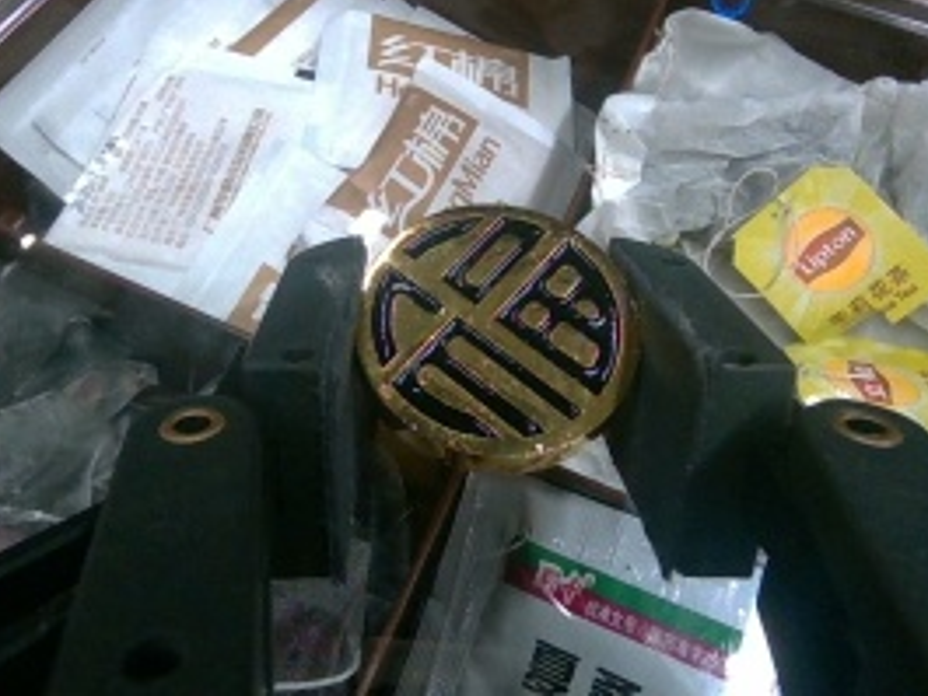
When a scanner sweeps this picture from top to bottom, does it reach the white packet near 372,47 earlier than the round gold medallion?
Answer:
Yes.
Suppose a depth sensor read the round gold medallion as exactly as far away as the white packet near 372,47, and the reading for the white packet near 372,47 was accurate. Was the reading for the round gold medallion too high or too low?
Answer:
Too high.
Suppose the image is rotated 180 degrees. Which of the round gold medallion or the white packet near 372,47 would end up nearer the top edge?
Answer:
The round gold medallion.
